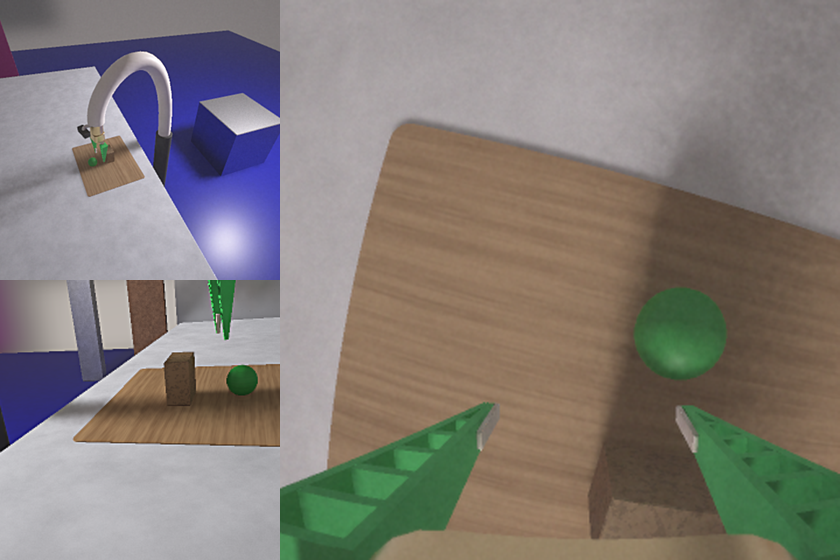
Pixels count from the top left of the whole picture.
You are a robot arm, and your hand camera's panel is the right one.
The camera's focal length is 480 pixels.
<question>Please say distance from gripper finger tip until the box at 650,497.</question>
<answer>5.8cm</answer>
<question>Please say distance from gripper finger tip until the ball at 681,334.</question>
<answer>5.7cm</answer>
